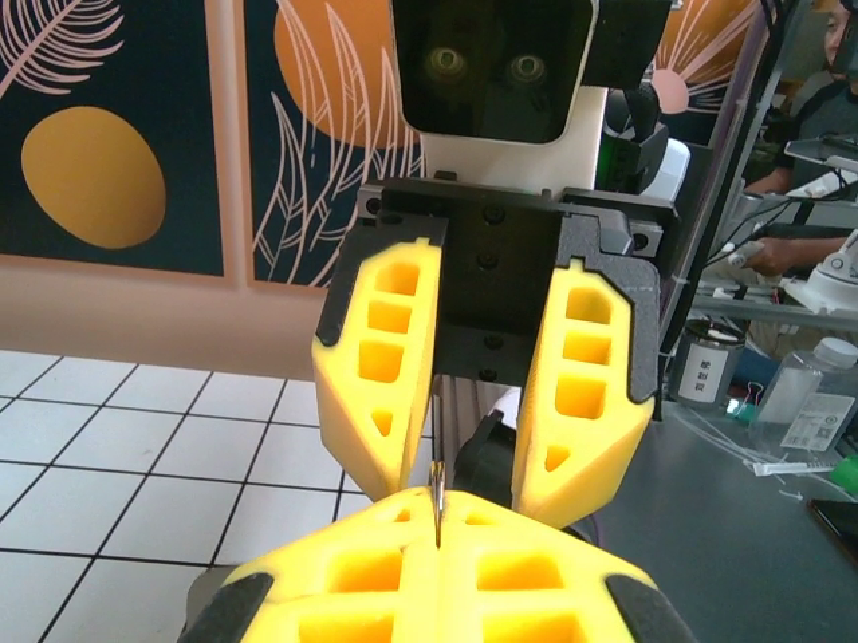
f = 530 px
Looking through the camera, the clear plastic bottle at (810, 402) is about 65.0 centimetres away.
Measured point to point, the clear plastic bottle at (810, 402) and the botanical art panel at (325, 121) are 68.8 centimetres apart.
